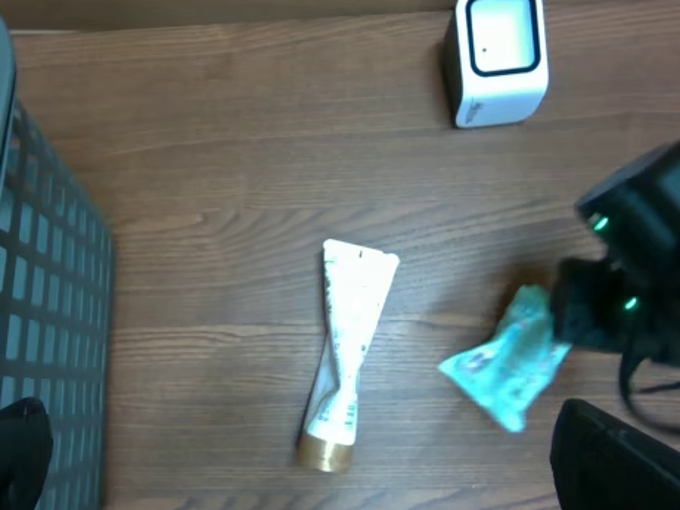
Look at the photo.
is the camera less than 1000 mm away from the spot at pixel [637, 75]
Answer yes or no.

Yes.

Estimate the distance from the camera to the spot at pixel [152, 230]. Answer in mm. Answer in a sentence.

I'd say 507 mm.

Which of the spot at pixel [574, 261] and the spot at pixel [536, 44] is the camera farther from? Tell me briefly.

The spot at pixel [536, 44], I'd say.

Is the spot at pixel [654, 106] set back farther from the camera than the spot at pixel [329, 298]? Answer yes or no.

Yes.

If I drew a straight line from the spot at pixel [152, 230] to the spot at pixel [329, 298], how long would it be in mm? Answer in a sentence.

My estimate is 211 mm.

